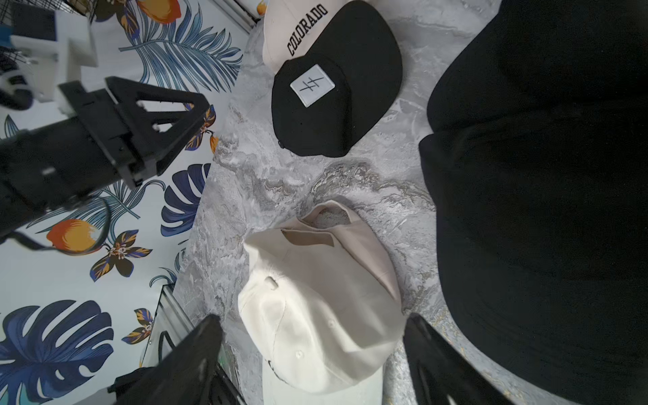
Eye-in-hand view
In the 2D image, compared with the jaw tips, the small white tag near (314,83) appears higher.
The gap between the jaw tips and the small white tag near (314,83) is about 12.2 in.
